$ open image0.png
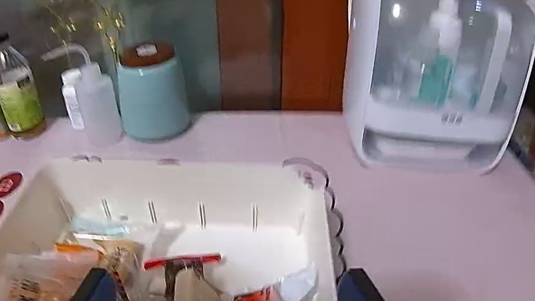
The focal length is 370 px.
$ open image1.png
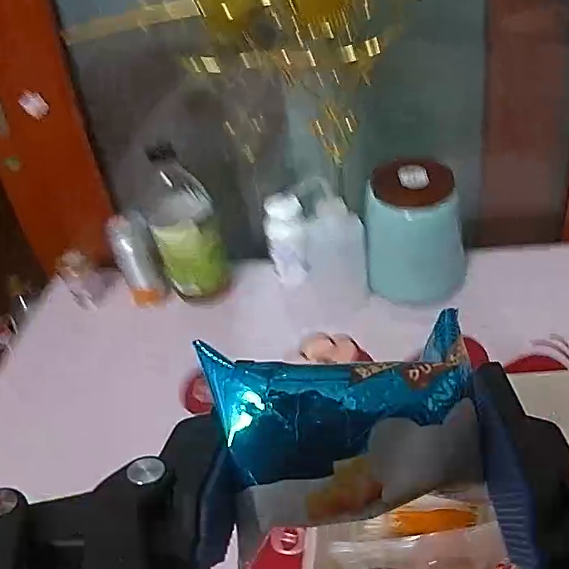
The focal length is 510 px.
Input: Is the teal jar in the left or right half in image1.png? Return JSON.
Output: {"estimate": "right"}
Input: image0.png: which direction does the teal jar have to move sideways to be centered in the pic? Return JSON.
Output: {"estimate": "right"}
